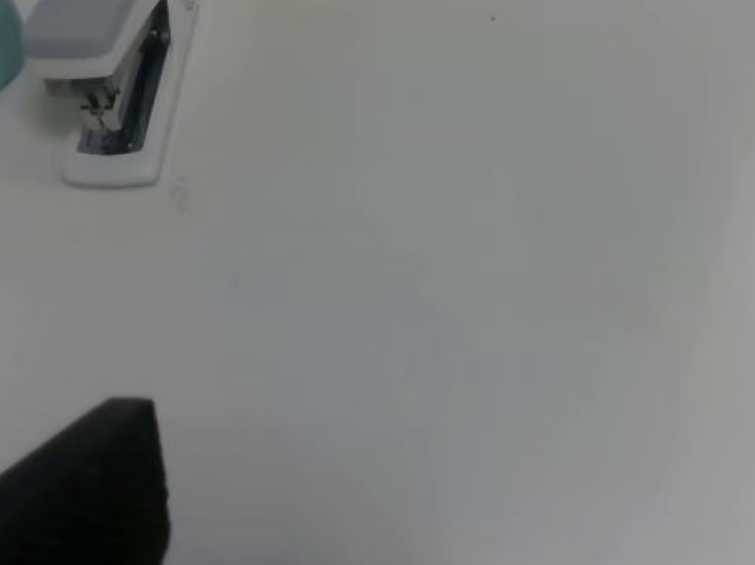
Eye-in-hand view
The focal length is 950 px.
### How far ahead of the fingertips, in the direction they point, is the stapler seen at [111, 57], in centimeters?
30.7 cm in the pointing direction.

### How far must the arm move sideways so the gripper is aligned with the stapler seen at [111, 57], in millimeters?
That's 163 mm left.

